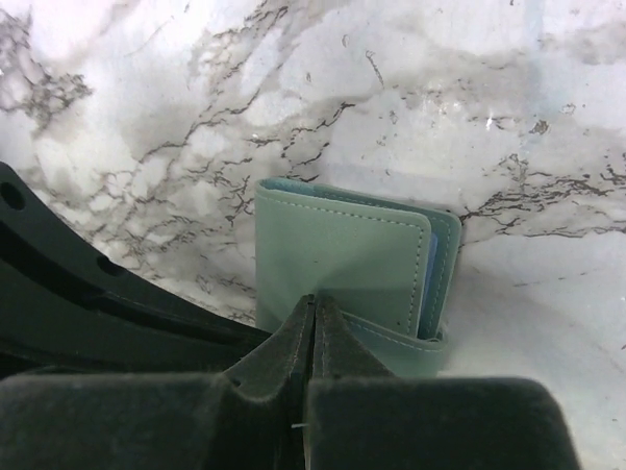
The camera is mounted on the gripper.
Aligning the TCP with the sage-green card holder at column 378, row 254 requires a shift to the right.
